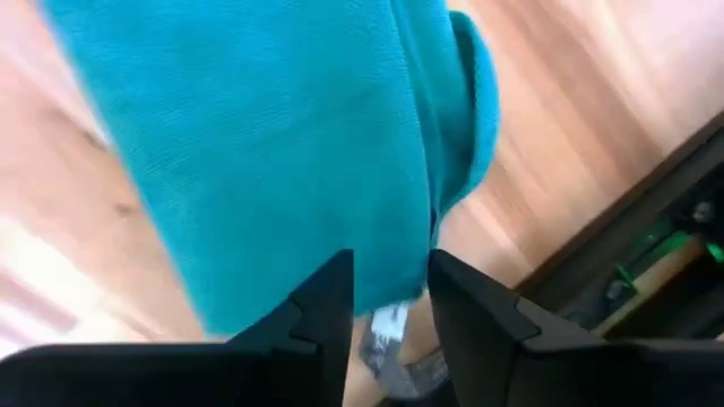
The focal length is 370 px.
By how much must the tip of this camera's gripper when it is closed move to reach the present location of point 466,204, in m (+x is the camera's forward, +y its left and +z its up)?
(0.046, -0.034, 0.019)

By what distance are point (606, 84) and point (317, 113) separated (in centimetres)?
11.8

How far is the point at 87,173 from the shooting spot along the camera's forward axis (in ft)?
0.46

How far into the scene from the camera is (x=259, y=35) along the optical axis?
0.402 ft

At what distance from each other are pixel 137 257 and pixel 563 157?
18.2 cm

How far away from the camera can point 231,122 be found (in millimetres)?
130

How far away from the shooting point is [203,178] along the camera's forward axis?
135 mm

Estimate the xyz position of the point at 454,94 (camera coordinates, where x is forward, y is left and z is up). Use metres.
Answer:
(0.139, -0.035, 0.042)

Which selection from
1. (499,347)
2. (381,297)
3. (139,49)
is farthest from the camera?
(381,297)

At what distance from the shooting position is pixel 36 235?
0.14 meters

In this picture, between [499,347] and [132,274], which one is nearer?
[499,347]

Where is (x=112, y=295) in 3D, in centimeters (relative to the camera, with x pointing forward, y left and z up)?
(15.2, 10.5, -3.8)

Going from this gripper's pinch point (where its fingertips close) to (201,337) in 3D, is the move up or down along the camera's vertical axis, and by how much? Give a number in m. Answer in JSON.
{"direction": "down", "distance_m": 0.040}

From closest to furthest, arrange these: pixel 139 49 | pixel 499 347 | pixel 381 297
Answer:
pixel 499 347
pixel 139 49
pixel 381 297

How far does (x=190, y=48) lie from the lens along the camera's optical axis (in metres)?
0.12

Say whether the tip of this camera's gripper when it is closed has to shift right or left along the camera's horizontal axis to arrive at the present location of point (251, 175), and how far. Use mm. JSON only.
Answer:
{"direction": "left", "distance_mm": 51}

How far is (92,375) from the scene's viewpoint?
34mm

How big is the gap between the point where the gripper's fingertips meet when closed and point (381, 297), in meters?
0.05

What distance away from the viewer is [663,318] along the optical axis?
0.17 m

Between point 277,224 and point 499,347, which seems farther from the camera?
point 277,224

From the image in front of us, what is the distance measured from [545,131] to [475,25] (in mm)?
51

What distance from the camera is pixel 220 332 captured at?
0.15 meters

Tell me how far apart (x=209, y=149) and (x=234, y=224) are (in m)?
0.03

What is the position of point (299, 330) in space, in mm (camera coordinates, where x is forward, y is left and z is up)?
(60, 10, -21)

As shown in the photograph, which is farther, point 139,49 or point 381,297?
point 381,297

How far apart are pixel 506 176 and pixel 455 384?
0.10 m

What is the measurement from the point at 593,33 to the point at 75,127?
0.20 meters
